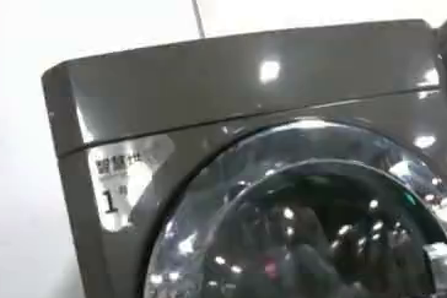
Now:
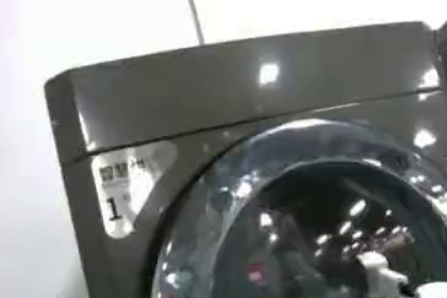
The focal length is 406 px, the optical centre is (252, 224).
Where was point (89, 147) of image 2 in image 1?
[86, 139]
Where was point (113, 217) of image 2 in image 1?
[109, 210]
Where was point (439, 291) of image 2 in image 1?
moved
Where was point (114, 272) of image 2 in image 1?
[110, 266]
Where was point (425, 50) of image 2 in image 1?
[425, 49]
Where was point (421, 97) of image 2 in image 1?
[421, 96]
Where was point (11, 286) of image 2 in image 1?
[6, 278]
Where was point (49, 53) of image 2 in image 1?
[48, 45]
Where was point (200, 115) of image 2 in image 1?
[199, 110]
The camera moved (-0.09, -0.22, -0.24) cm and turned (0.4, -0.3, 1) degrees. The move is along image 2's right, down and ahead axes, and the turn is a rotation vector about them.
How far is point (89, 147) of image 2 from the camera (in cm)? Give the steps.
In image 1: (86, 139)
Lens distortion: small
With the camera's turn undone = (86, 139) rotated by (-0.4, 0.3, -1) degrees = (87, 145)
Disparity in x = 87 − 89 = -2 px, too small to triangulate
Estimated depth ≈ 56.8 cm
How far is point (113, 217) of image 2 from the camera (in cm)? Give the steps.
In image 1: (109, 210)
Lens distortion: small
With the camera's turn undone = (109, 210) rotated by (-0.4, 0.3, -1) degrees = (111, 215)
Disparity in x = 111 − 113 = -2 px, too small to triangulate
Estimated depth ≈ 56.2 cm
